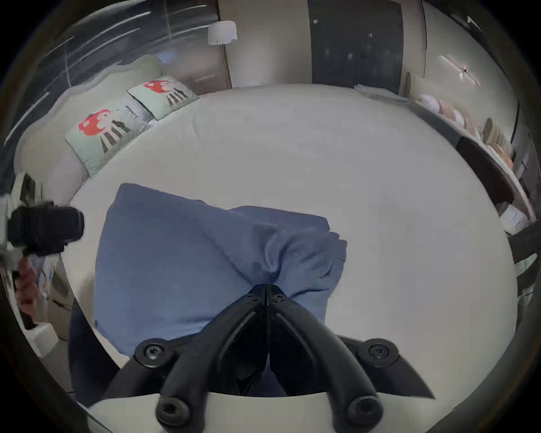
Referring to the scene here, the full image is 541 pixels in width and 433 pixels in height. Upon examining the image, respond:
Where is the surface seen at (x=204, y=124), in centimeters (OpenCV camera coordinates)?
(-21.1, -29.9, 43.0)

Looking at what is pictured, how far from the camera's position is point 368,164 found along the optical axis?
0.23 metres

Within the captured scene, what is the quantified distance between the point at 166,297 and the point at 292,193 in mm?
195

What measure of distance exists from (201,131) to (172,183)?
23.3 cm

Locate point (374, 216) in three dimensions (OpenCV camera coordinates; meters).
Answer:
(0.126, -0.001, 0.169)

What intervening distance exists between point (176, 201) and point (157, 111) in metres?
0.97

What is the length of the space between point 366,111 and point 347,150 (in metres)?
0.38

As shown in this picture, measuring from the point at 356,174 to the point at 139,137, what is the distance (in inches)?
35.88

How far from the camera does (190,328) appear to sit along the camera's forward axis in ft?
0.42

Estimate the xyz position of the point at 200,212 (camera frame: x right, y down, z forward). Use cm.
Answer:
(-8.9, -0.6, 18.9)

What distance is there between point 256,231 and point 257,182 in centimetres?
8.5

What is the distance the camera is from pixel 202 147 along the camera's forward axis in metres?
0.32

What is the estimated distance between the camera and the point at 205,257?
0.527ft

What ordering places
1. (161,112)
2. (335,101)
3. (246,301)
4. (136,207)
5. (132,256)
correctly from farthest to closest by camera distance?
(161,112) → (335,101) → (136,207) → (132,256) → (246,301)

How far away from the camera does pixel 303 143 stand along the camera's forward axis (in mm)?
278

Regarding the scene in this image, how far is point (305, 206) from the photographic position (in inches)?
7.32

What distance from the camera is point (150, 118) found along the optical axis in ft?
1.91

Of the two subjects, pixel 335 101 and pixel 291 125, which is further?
pixel 335 101

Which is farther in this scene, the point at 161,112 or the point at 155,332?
the point at 161,112

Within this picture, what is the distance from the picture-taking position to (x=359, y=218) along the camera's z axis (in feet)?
0.56

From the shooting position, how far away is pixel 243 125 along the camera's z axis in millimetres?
365

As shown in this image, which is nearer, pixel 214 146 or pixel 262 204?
pixel 262 204

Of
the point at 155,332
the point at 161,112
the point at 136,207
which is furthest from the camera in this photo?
the point at 161,112
